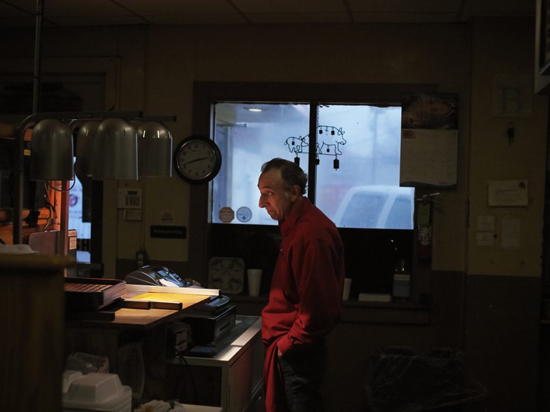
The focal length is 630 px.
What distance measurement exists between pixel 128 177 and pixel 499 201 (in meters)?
2.83

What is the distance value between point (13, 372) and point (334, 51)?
3.57 meters

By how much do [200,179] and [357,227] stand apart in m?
1.15

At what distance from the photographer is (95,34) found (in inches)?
180

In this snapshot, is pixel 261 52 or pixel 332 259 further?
pixel 261 52

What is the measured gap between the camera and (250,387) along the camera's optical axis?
10.0ft

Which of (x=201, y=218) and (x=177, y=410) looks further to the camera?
(x=201, y=218)

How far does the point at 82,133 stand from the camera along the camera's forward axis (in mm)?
2067

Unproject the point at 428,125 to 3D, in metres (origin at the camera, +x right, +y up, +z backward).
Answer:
(1.03, 0.54, -4.22)

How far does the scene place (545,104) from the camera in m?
4.04

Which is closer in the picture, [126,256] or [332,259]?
[332,259]

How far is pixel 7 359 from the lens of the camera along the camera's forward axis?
46.3 inches

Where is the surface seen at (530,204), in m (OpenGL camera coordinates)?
(1.65, 0.01, -4.07)

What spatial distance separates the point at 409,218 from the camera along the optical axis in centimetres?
434

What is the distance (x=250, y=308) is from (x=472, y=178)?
174cm

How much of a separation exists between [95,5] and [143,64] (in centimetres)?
60

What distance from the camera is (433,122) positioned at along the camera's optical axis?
4.21 m

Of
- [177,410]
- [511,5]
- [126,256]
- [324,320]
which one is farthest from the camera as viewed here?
[126,256]

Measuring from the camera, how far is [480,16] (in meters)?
4.06

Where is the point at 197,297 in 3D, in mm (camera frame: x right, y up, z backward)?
(-283, -335, -2294)

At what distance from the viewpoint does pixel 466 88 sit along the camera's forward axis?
4.22 m

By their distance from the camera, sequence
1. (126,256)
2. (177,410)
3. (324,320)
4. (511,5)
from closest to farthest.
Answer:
(177,410) < (324,320) < (511,5) < (126,256)

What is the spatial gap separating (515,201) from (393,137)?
900 millimetres
